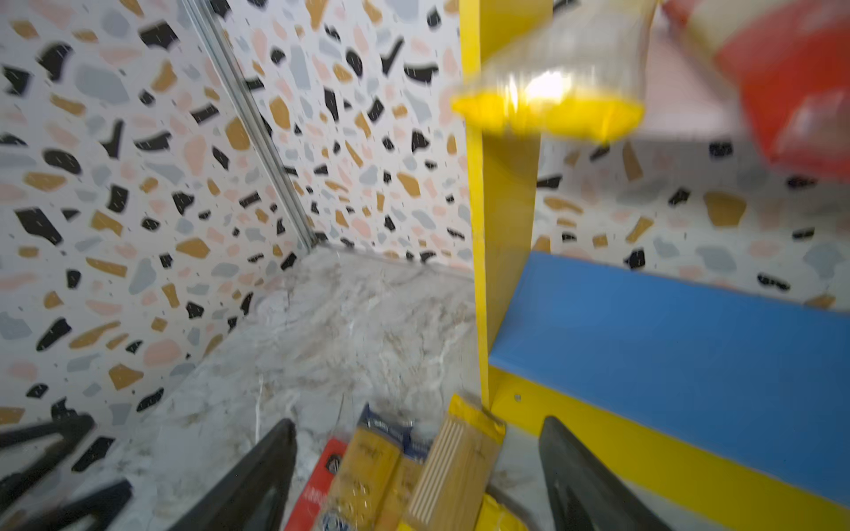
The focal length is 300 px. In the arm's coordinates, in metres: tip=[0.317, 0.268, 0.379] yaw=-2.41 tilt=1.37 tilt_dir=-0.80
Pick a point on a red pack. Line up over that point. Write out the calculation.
Red pack: at (308, 505)
Where the gripper would land: below the picture
Offset right in the picture ~ -0.199 m
Offset up in the picture ~ 0.074 m
Picture right, in the arm's axes = (cos(yaw), sin(yaw)) = (cos(-2.41), sin(-2.41)) = (-0.744, -0.668)
Picture up, in the arm's axes = (-sin(yaw), cos(yaw)) = (0.668, -0.744)
Move = offset right * picture right + offset up * picture up = -0.199 * (-0.744, -0.668) + 0.074 * (0.668, -0.744) = (0.197, 0.078) m
Goal = tip + move = (0.317, 0.268) + (0.197, 0.078) = (0.514, 0.346) m
Distance to move = sqrt(0.197**2 + 0.078**2) = 0.212 m
Lined up before the move (within 0.02 m)? 0.212 >= 0.02, so no
